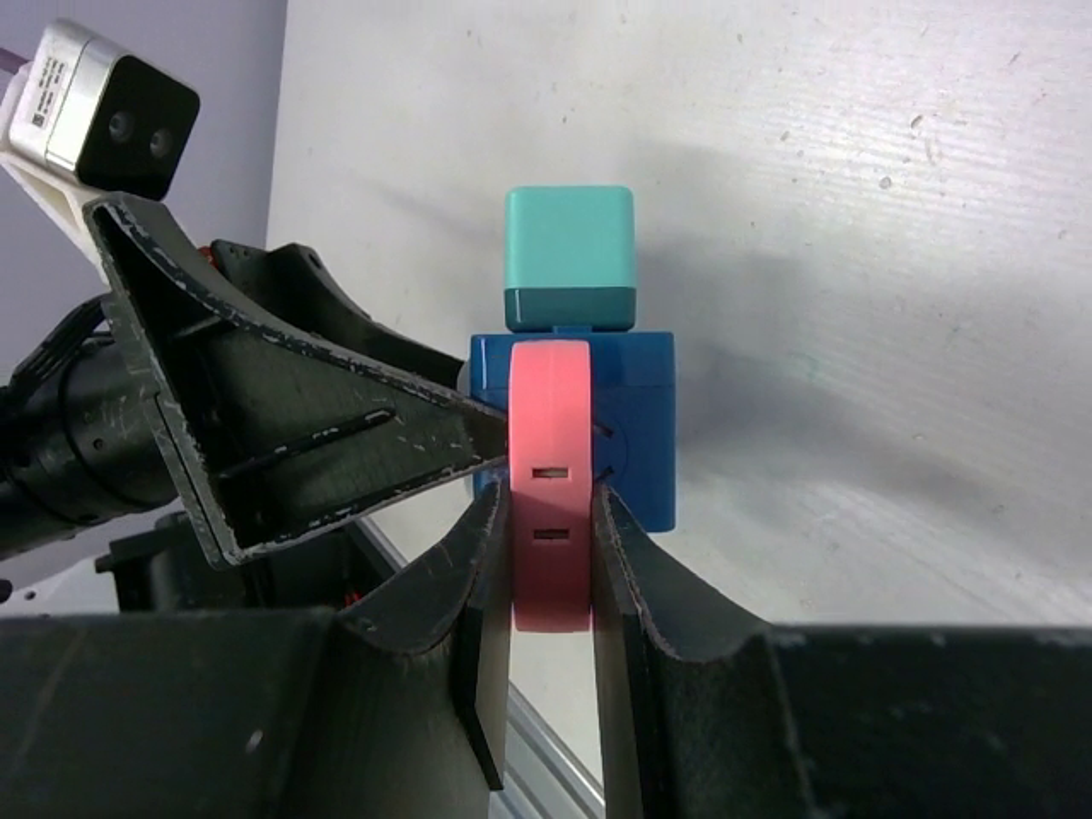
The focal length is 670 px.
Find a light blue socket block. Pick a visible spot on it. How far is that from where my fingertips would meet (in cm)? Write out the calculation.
Where the fingertips would meet: at (553, 501), depth ≈ 14.9 cm
Light blue socket block: at (570, 243), depth ≈ 20.5 cm
Forward = object depth − fingertip depth = 20.5 − 14.9 = 5.6 cm
Right of the fingertips ≈ 0.5 cm
Down from the fingertips ≈ -7.2 cm
Straight-line distance = √(forward² + right² + down²) = √(5.6² + 0.5² + (-7.2)²) = 9.1 cm
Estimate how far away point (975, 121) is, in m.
0.190
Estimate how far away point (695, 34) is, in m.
0.257
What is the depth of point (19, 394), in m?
0.212
